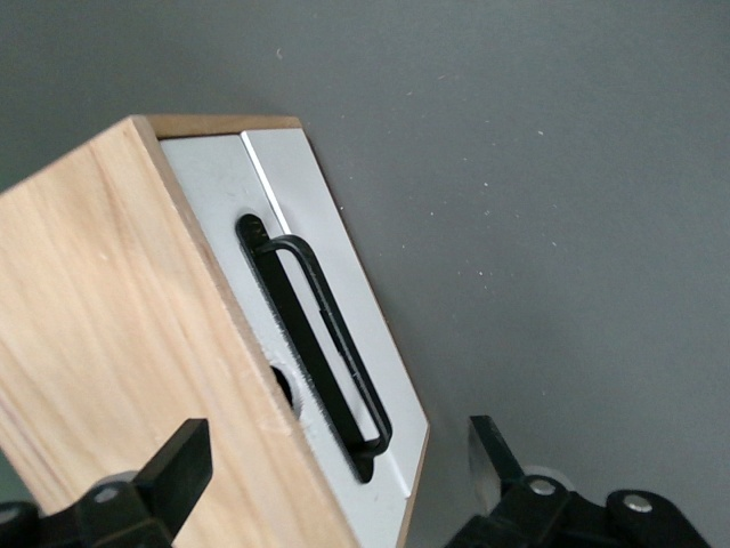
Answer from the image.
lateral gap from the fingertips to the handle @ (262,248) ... 56 mm to the left
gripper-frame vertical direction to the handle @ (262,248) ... up
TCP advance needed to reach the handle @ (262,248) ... 118 mm
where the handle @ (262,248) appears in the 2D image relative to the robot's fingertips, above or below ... above
